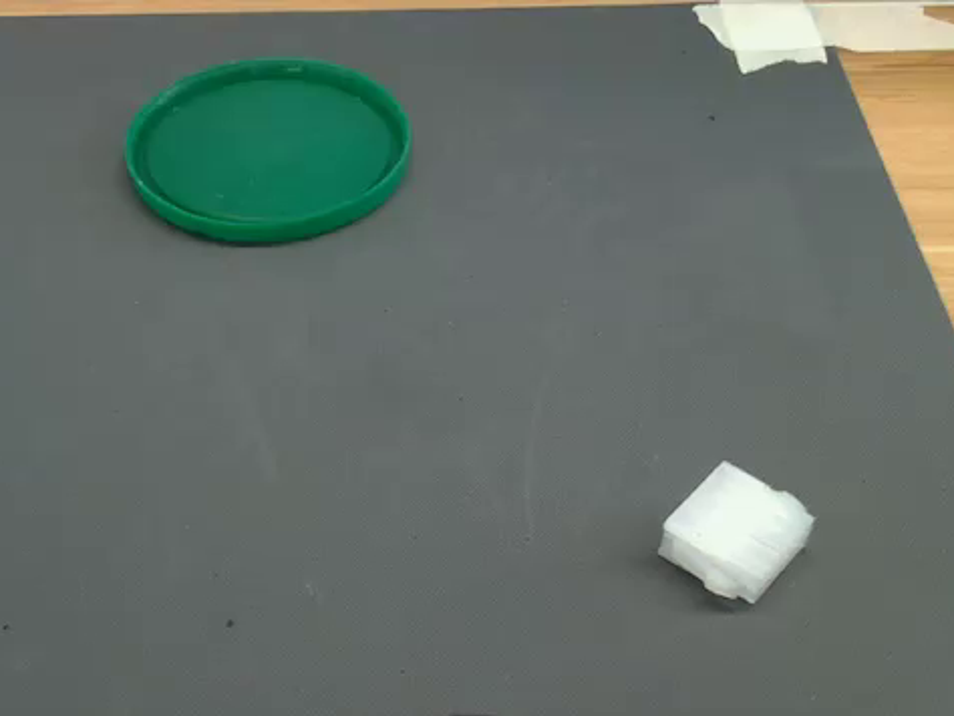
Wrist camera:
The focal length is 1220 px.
Q1. If the image is given a quarter turn counterclockwise, would the white terminal end up above or below the green lid?
A1. above

Q2. Of the green lid and the white terminal, how many sit further right in the photo than the white terminal: none or one?
A2. none

Q3. Zoomed in at the top of this image and scrolling down, which of the white terminal or the green lid comes into view first?
A3. the green lid

Q4. With y measured downward from the top of the image, whose center has the lower y number, the white terminal or the green lid?
A4. the green lid

